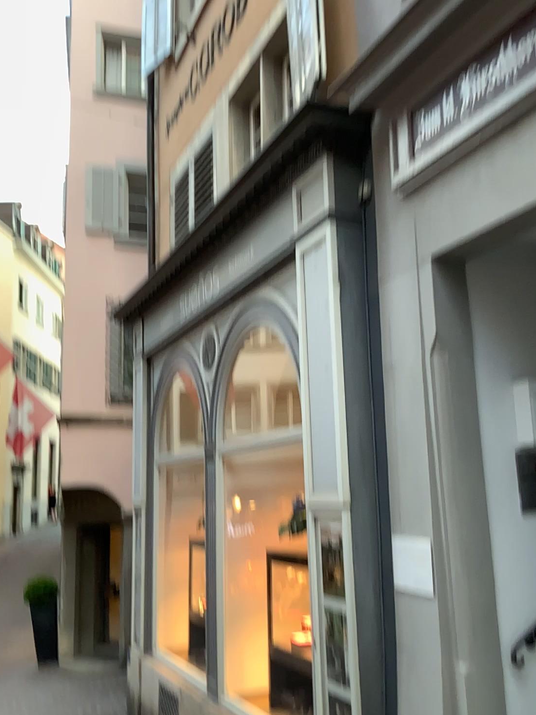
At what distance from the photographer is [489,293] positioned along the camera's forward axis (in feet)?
13.7

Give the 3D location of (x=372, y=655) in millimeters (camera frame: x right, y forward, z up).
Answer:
(564, 4179, -1601)

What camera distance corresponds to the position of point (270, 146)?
4903mm

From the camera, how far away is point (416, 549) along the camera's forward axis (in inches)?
157

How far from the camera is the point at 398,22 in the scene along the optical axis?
378 centimetres

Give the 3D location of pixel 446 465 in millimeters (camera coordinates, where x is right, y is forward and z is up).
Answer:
(896, 3888, -542)

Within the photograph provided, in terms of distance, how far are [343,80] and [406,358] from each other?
1.57 m

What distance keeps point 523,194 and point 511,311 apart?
978 mm

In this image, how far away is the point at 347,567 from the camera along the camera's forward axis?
443 cm

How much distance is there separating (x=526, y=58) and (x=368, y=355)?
6.23 feet

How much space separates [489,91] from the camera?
348 centimetres

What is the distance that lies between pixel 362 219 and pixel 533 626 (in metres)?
2.48

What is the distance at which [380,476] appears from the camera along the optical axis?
449 centimetres

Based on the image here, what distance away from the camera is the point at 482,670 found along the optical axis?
3707 millimetres

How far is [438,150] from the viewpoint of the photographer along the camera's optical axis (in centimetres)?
386

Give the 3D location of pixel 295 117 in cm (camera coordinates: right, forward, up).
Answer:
(17, 470, 146)
